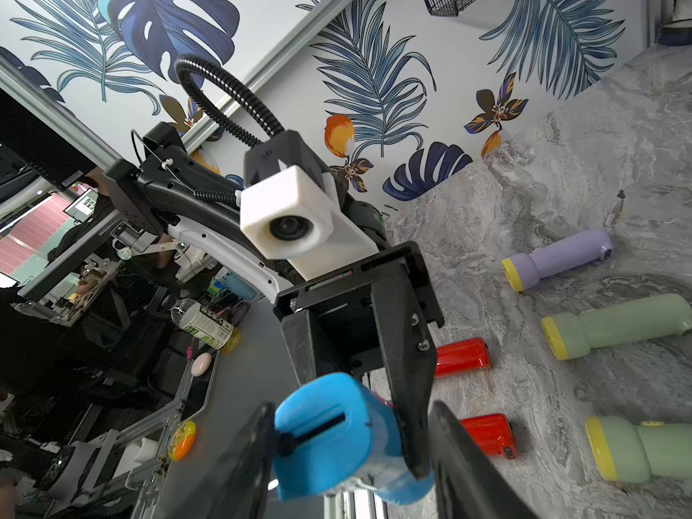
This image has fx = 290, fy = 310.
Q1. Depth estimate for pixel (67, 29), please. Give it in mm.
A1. Roughly 508 mm

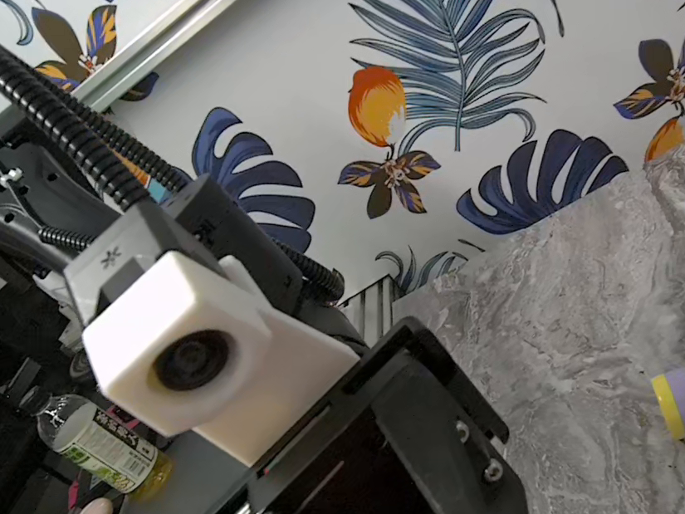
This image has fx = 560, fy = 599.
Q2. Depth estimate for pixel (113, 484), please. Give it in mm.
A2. Roughly 753 mm

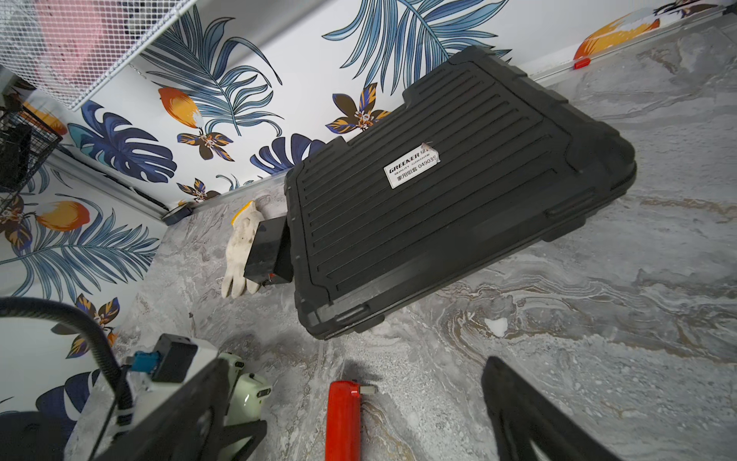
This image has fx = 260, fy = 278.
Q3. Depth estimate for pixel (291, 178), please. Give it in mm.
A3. Roughly 433 mm

